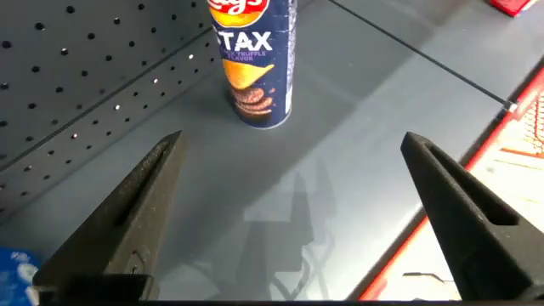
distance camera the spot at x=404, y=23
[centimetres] 36.8 centimeters
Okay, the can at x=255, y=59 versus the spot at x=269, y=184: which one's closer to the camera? The can at x=255, y=59
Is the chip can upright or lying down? The chip can is standing upright.
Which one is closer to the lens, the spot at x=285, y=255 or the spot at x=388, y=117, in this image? The spot at x=285, y=255
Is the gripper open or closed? It is open.
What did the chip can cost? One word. Unknown
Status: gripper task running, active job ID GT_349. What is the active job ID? The active job ID is GT_349.
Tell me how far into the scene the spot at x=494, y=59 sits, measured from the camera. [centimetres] 33.9 centimeters
